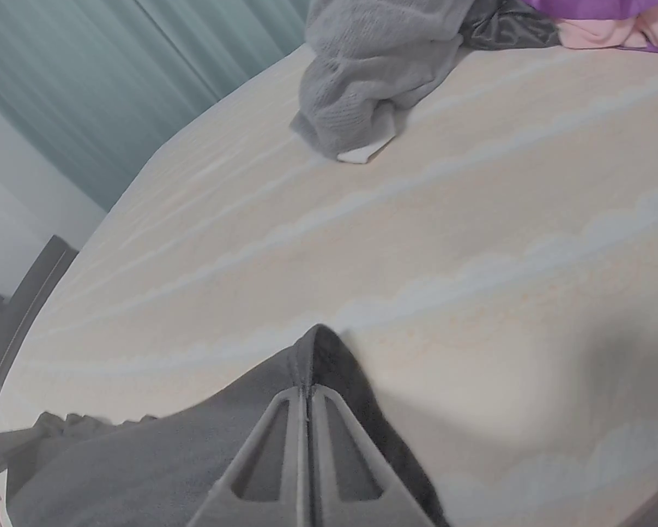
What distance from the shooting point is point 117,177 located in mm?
1716

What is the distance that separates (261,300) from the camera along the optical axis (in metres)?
0.17

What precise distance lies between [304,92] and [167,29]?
1473 mm

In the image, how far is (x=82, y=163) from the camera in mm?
1603

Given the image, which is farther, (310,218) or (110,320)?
(110,320)

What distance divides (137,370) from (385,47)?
32.5 cm

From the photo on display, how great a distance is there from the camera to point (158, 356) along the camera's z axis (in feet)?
0.61

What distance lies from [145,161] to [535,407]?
2148 mm

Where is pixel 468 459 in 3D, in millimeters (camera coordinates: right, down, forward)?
(45, 62, 76)

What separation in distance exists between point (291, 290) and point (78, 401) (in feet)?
0.90

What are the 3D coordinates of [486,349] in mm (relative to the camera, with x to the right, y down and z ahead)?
(57, 31, 94)

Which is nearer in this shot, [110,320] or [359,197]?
[359,197]

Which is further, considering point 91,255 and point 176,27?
point 176,27

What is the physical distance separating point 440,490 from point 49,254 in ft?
8.62

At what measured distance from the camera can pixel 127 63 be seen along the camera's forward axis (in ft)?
3.55

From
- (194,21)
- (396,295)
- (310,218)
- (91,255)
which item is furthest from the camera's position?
(194,21)

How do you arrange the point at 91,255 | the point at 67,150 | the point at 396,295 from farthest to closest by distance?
the point at 67,150 > the point at 91,255 > the point at 396,295

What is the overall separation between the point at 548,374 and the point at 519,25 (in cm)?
28.4

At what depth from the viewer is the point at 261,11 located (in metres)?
0.95

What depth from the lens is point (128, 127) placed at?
4.591ft

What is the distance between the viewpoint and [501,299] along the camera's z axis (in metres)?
0.10

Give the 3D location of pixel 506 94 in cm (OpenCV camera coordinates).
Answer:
(13.0, -11.8, 16.5)

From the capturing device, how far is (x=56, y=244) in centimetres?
161.7
